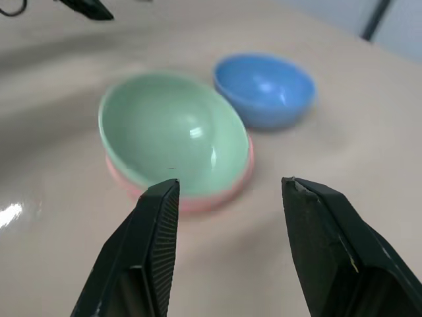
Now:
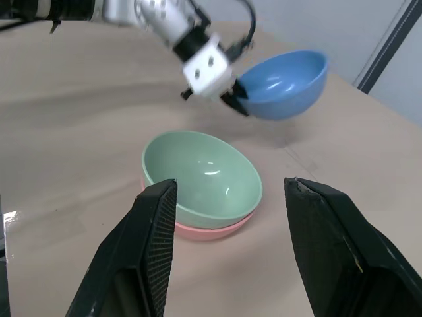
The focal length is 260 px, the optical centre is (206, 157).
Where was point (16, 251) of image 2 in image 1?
out of view
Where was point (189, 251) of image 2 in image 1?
hidden
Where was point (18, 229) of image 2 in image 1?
out of view
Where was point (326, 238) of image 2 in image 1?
on the gripper
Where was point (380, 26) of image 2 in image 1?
out of view
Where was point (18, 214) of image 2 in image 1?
out of view
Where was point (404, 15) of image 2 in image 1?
out of view
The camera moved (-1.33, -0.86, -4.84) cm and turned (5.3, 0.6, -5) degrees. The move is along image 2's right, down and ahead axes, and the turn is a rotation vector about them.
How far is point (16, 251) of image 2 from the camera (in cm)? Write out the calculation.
Same point in image 1: out of view, so can't triangulate
Depth ≈ 25.0 cm
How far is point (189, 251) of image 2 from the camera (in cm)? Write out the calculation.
Same point in image 1: hidden, so can't triangulate
Depth ≈ 27.8 cm
